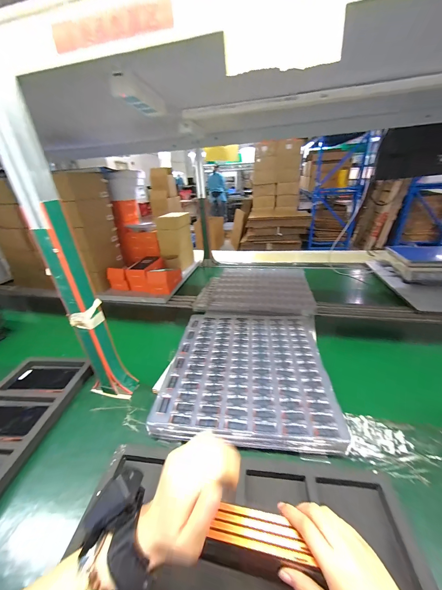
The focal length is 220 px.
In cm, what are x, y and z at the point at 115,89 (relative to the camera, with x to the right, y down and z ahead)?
(-21.3, -41.5, 44.5)

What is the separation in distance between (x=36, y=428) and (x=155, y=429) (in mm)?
277

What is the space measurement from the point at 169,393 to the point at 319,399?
0.331 m

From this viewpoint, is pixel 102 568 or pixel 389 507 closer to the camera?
pixel 102 568

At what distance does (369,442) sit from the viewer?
17.33 inches

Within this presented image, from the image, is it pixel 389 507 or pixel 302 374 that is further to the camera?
pixel 302 374

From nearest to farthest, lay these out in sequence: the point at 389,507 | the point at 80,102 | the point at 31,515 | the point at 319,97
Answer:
the point at 389,507
the point at 31,515
the point at 319,97
the point at 80,102

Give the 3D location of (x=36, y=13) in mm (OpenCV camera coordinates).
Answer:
(-229, -348, 274)

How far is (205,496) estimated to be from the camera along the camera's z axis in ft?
0.673

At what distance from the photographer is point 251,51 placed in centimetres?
24.9

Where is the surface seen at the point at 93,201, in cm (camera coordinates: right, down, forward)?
(-55.5, -40.5, 96.1)

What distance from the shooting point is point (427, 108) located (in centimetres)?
90.9

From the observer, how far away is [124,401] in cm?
55.5

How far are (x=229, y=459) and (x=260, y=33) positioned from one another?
0.459 metres

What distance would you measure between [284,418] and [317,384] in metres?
0.126

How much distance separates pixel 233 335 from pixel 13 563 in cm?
56.6

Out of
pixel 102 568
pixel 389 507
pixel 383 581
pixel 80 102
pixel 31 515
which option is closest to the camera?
pixel 102 568

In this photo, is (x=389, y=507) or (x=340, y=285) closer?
(x=389, y=507)

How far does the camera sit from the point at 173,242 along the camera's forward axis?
1205mm

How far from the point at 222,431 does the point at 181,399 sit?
11.6 centimetres

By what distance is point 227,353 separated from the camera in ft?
2.007

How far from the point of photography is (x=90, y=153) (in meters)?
1.194

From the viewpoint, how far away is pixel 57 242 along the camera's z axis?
0.390 metres
